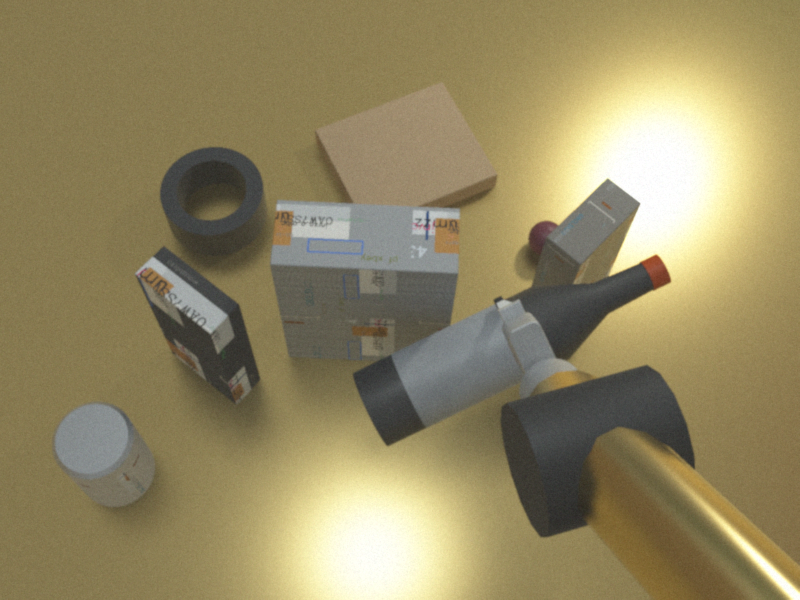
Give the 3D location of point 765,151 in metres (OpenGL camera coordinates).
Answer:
(0.432, 0.176, -1.225)

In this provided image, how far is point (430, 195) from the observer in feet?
3.80

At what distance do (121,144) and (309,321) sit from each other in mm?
369

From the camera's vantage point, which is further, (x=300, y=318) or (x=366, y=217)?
(x=300, y=318)

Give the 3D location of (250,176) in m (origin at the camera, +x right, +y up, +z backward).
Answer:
(-0.165, 0.136, -1.140)

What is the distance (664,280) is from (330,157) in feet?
1.38

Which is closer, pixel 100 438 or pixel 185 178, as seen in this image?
pixel 100 438

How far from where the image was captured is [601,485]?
60.9 cm

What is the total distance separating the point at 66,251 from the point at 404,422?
1.515ft

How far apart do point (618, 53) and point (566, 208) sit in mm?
236

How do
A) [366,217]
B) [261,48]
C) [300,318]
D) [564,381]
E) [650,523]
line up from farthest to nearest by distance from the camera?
[261,48], [300,318], [366,217], [564,381], [650,523]

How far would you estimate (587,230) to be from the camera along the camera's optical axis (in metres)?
0.98

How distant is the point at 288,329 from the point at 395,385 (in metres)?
0.16

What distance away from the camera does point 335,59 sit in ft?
4.17

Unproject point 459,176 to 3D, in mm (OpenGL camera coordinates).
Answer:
(67, 140, -1171)

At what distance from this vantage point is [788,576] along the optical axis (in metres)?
0.51

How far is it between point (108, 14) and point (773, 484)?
95.2cm

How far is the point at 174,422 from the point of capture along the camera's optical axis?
3.504 feet

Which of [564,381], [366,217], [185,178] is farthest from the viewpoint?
[185,178]

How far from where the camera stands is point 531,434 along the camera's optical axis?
63.2cm

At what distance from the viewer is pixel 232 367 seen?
1.00 meters

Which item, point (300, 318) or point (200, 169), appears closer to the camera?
point (300, 318)

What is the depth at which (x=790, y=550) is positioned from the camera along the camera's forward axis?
102.4 centimetres
